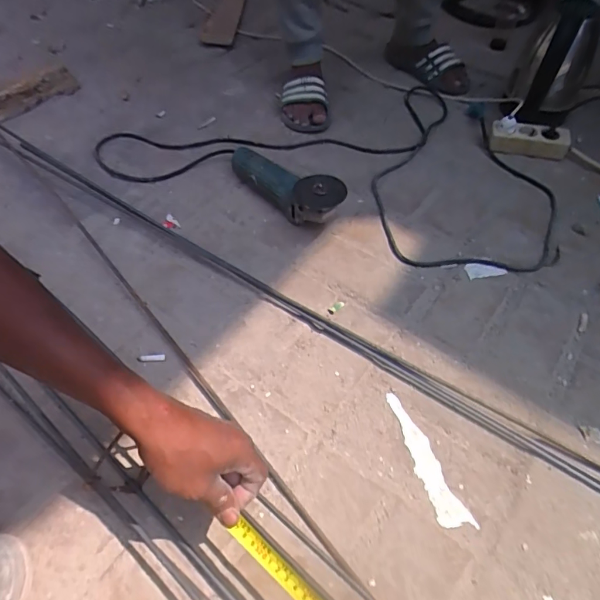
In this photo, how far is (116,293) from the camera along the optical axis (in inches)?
26.08

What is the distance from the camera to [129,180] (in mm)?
825

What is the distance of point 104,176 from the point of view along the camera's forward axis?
83.5 centimetres

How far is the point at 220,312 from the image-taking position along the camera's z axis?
65.5cm

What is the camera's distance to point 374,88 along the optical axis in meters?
0.968

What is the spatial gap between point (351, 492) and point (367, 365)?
16.8cm

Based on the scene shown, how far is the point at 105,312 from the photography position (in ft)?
2.126

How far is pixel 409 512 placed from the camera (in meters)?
0.487

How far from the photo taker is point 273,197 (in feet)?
2.514

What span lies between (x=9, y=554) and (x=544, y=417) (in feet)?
2.018

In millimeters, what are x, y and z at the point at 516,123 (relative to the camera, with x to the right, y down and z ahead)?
(407, -332, 809)

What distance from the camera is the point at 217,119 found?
95.6 cm

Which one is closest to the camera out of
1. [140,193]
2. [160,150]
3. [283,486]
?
[283,486]

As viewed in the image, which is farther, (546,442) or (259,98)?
(259,98)

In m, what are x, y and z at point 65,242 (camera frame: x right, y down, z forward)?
(-0.399, -0.098, 0.732)

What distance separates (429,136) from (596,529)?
2.340 feet

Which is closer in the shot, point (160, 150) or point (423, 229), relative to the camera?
point (423, 229)

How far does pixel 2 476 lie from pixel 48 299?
318mm

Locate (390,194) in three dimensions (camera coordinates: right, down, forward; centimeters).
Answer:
(16.5, -19.3, 78.4)

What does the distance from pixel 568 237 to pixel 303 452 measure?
1.834ft

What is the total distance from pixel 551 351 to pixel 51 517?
2.167ft

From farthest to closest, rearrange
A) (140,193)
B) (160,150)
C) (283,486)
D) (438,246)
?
(160,150), (140,193), (438,246), (283,486)

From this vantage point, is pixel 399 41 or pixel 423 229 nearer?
pixel 423 229
